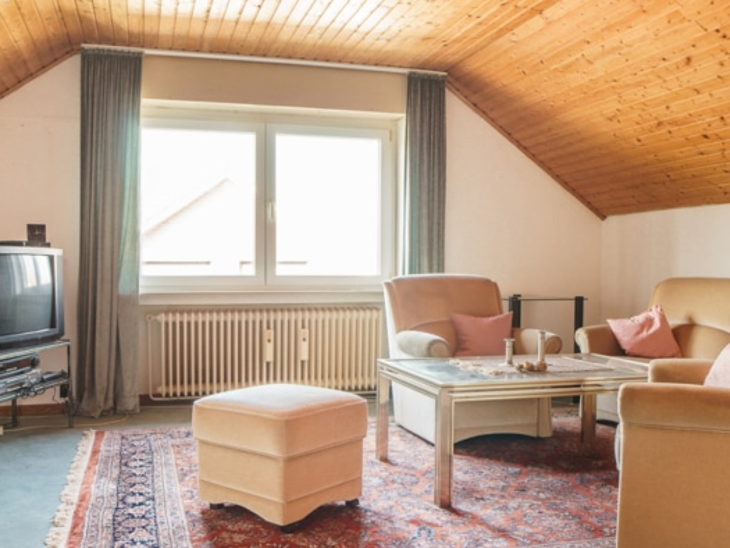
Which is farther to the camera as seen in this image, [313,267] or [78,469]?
[313,267]

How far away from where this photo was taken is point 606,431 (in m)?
4.57

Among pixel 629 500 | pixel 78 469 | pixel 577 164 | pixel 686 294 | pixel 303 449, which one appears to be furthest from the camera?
pixel 577 164

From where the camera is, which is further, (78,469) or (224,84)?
(224,84)

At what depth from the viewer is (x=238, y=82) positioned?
562 centimetres

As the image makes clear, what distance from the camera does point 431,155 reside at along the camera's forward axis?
5890 mm

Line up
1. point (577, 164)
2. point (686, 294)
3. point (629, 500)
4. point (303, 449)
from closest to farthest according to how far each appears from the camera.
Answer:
point (629, 500)
point (303, 449)
point (686, 294)
point (577, 164)

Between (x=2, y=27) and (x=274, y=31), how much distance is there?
1520 mm

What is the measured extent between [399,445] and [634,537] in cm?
192

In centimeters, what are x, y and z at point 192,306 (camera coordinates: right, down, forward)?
(-119, 23, 557)

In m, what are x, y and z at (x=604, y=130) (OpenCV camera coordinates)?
(1.57, -0.94, 5.10)

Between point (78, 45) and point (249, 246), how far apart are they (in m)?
1.70

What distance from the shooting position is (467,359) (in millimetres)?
4021

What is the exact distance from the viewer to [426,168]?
19.3 ft

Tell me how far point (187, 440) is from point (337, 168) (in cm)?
251

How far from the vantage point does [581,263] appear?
6306 mm

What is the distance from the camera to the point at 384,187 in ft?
20.1

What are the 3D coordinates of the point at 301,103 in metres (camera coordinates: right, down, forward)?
(-0.44, -1.20, 5.73)

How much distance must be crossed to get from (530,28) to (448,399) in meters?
2.45

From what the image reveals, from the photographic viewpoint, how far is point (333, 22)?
15.8ft

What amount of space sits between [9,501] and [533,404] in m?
2.62

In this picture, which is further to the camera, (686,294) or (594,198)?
(594,198)

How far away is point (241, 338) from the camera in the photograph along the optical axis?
5600 millimetres
